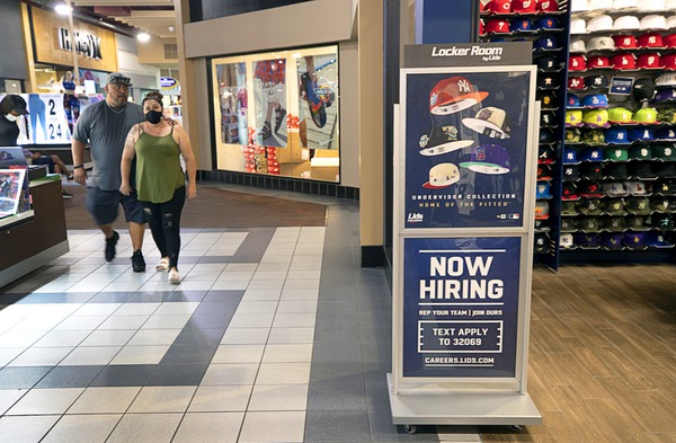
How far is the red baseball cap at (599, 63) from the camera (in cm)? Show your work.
Edge pixels: (587, 62), (609, 61)
True size ≈ 19.8 cm
Size in pixels = √((609 - 587)² + (62 - 61)²) = 22 px
Focal length ≈ 570 px
Depth = focal length · true size / size in pixels = 570 · 19.8 / 22 = 513.0 cm
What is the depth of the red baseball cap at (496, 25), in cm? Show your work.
Edge pixels: (485, 26), (509, 26)
True size ≈ 20.8 cm
Size in pixels = 509 - 485 = 24 px
Depth = focal length · true size / size in pixels = 570 · 20.8 / 24 = 494.0 cm
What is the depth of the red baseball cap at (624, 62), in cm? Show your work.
Edge pixels: (610, 61), (636, 61)
True size ≈ 22.3 cm
Size in pixels = 636 - 610 = 26 px
Depth = focal length · true size / size in pixels = 570 · 22.3 / 26 = 488.9 cm
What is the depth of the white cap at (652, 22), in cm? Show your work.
Edge pixels: (639, 22), (666, 22)
True size ≈ 23.0 cm
Size in pixels = 666 - 639 = 27 px
Depth = focal length · true size / size in pixels = 570 · 23.0 / 27 = 485.6 cm
